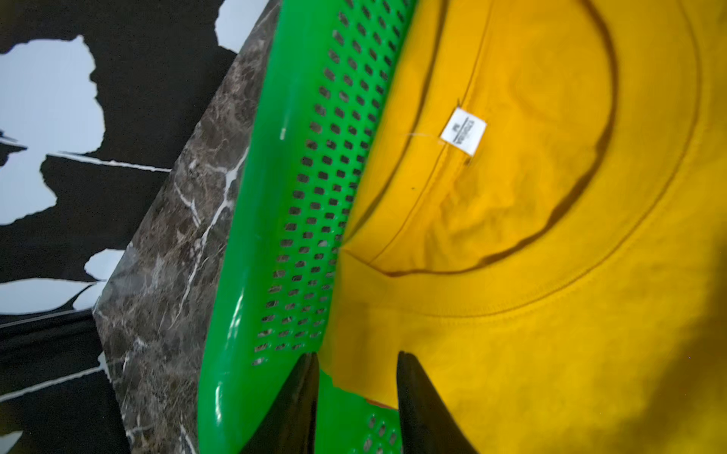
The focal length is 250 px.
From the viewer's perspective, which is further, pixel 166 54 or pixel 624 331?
pixel 166 54

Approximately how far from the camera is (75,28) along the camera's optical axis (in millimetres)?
191

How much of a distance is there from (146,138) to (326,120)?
0.268m

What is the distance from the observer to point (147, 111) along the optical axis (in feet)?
0.847

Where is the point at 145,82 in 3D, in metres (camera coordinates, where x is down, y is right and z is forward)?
(-0.123, -0.201, 0.241)

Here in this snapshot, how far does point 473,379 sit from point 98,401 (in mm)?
524

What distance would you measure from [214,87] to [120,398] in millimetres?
416

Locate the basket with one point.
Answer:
(252, 235)

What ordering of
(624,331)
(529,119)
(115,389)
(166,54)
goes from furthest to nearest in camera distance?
(115,389) → (166,54) → (529,119) → (624,331)

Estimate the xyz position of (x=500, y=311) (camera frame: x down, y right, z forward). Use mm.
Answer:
(39, 66, 117)

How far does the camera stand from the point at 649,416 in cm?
9.8

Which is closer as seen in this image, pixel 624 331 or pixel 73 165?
pixel 624 331

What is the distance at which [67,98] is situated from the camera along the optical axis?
0.217 meters

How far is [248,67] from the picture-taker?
0.831ft

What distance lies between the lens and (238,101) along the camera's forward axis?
25.8 cm

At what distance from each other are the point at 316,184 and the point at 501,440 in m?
0.138

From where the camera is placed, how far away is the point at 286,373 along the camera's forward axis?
138 millimetres

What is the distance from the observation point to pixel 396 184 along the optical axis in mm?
134
